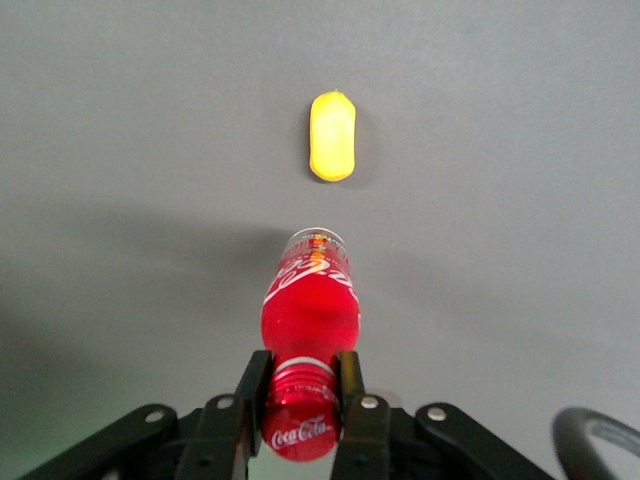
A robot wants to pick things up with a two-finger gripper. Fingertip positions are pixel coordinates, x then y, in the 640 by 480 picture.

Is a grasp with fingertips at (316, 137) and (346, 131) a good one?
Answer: No

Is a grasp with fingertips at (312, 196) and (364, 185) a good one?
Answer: No

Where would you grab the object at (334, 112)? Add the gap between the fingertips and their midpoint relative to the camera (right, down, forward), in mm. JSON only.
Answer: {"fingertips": [[299, 137], [362, 137]], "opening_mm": 62, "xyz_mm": [6, -100, 376]}

